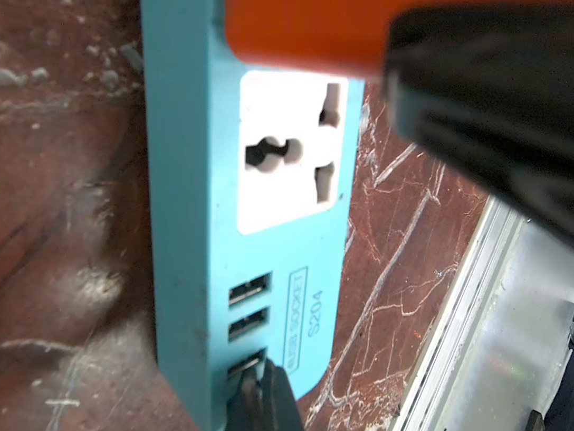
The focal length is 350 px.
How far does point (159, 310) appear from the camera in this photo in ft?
0.33

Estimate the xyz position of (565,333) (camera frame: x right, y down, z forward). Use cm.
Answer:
(45.7, 17.9, 64.4)

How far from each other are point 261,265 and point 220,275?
0.039ft

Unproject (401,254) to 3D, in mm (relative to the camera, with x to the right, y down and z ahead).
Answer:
(65, 20, 215)

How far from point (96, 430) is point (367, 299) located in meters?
0.14

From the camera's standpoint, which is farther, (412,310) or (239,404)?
(412,310)

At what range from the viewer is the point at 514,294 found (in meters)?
0.39

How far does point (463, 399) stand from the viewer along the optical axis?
0.34m

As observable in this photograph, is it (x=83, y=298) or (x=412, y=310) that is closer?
(x=83, y=298)

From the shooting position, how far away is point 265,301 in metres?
0.10

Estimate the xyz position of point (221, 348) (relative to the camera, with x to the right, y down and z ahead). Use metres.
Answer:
(-0.016, 0.030, 0.089)

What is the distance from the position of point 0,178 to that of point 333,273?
90 millimetres

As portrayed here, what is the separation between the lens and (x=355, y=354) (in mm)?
204

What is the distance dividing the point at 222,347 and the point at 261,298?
0.01 m

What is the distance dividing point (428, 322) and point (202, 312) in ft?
0.72

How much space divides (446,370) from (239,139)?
0.29 m

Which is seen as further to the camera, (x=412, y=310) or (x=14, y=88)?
(x=412, y=310)

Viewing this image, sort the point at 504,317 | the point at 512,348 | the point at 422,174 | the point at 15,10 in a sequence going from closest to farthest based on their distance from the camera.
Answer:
the point at 15,10 < the point at 422,174 < the point at 504,317 < the point at 512,348

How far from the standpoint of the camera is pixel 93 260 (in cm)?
9.4

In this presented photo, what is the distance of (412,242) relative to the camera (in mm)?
221

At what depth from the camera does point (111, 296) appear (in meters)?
0.10

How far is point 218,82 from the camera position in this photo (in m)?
0.07

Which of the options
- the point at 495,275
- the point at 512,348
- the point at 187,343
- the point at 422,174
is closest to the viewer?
the point at 187,343
